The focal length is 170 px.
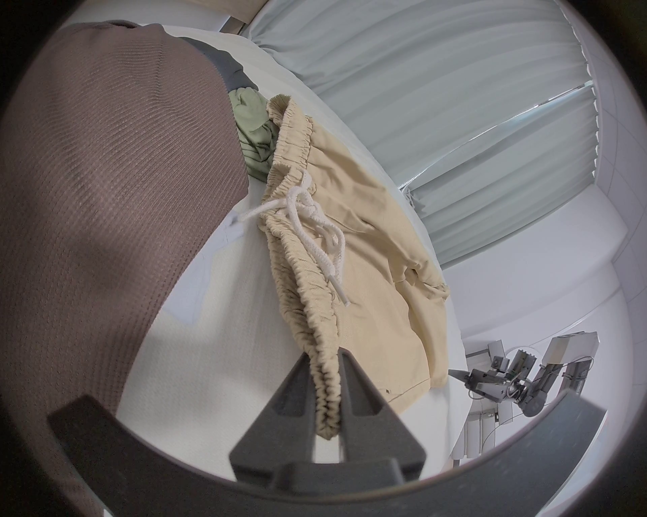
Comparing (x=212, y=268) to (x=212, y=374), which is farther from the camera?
(x=212, y=268)

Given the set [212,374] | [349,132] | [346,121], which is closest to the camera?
[212,374]

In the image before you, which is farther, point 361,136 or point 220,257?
point 361,136

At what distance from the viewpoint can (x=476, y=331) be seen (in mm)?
1595

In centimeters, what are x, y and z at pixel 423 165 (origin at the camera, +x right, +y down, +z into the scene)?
(71.6, -66.9, 105.0)

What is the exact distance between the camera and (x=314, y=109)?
1.577 feet

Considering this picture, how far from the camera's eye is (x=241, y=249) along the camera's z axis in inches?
4.54

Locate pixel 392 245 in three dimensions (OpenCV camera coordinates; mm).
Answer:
(75, -15, 183)

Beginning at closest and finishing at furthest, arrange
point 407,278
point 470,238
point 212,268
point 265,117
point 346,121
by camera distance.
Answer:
point 212,268
point 265,117
point 407,278
point 346,121
point 470,238

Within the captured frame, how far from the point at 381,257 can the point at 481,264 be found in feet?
7.404

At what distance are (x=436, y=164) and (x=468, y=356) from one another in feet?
7.456

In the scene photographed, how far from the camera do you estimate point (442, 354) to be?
0.266 m

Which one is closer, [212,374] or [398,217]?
[212,374]

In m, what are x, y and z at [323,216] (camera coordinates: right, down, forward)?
(0.000, -0.030, 0.122)

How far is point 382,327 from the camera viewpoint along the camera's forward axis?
0.606ft

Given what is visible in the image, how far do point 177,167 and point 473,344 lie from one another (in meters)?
2.814

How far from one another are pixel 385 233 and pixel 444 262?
2162 millimetres

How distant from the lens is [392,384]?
154 mm

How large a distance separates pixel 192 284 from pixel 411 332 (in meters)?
0.290

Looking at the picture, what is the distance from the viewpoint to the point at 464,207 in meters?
1.278

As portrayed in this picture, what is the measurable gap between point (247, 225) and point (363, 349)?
5.77 inches

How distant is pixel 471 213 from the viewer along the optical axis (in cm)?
130.3

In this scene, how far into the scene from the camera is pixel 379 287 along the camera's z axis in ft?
0.648
